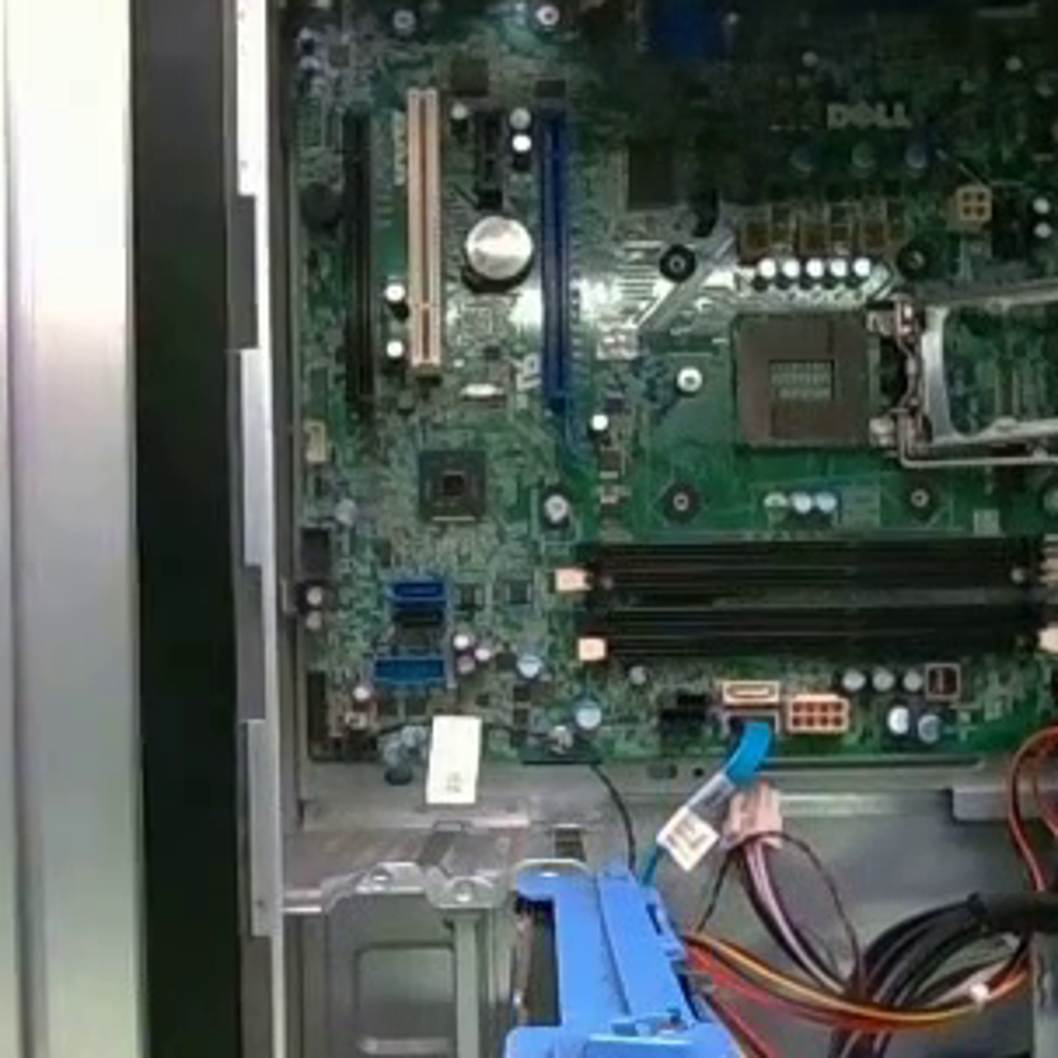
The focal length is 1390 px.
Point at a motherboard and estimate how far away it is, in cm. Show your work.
Position in the image: (703, 357)
Opposite edges: (698, 54), (698, 748)
Span in pixels = 748 - 54 = 694 px
Physical span ≈ 21.8 cm
Depth = focal length × physical span / span in pixels = 1390 × 21.8 / 694 = 43.7 cm
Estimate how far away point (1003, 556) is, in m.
0.425
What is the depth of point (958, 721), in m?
0.431
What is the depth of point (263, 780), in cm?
28.3
